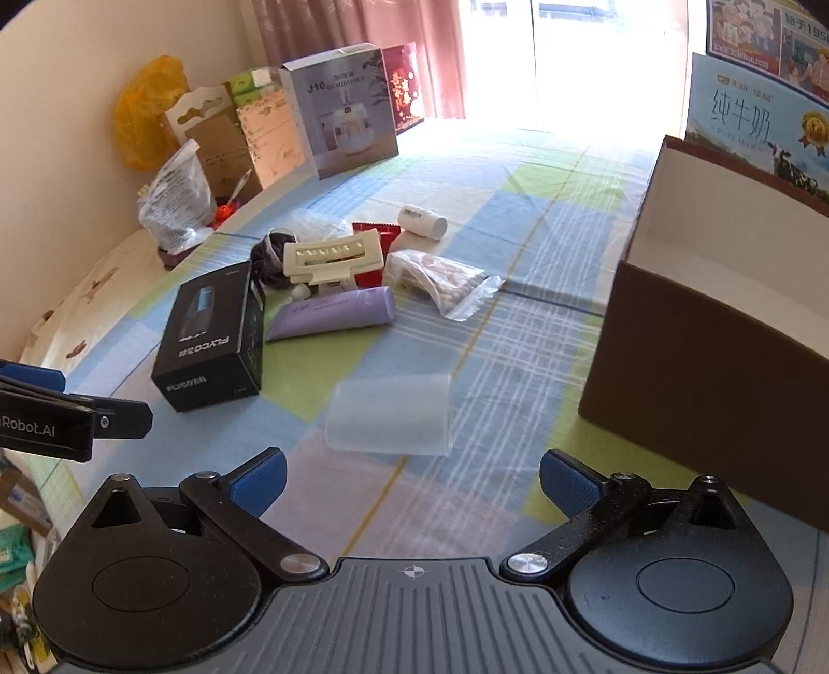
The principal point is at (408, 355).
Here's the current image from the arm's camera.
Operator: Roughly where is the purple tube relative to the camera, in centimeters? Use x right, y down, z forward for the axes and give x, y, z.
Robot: (-3.6, -3.8, 28.6)
